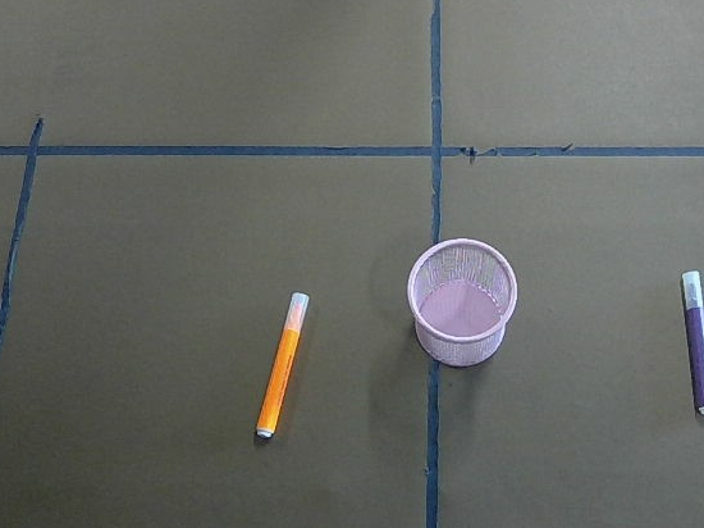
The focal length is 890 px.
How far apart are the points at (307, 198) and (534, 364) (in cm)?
27.6
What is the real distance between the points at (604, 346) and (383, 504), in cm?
24.5
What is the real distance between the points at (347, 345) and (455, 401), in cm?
11.2
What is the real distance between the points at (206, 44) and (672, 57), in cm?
49.0
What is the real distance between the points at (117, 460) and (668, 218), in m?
0.56
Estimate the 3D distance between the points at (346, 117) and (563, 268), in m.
0.27
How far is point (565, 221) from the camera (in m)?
0.87
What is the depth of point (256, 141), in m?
0.90
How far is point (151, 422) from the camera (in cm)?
79.8
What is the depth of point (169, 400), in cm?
80.8
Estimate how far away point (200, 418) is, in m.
0.80
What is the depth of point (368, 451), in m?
0.79
